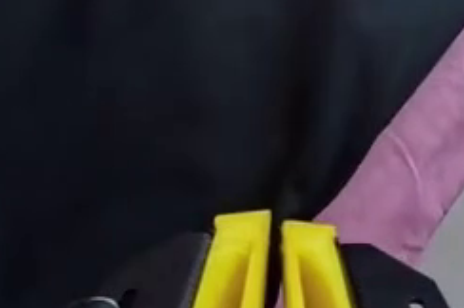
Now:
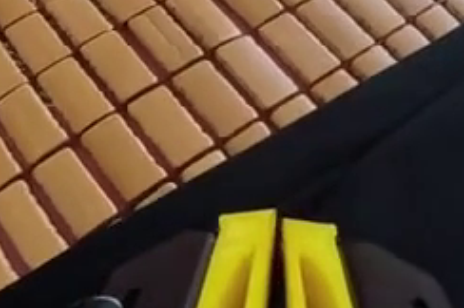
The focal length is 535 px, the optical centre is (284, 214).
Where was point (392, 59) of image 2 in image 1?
out of view
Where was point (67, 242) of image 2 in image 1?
out of view
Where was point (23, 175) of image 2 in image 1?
out of view
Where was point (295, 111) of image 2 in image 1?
out of view
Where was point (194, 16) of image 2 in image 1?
out of view
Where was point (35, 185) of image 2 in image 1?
out of view
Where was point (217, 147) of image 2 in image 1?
out of view
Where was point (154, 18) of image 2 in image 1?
out of view
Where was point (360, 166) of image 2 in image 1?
out of view
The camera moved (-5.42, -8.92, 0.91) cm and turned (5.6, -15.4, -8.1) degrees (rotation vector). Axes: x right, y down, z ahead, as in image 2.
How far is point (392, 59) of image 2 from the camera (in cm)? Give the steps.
In image 1: out of view, so can't triangulate
Depth ≈ 24.5 cm
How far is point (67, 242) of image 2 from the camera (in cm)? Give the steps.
In image 1: out of view, so can't triangulate
Depth ≈ 19.8 cm
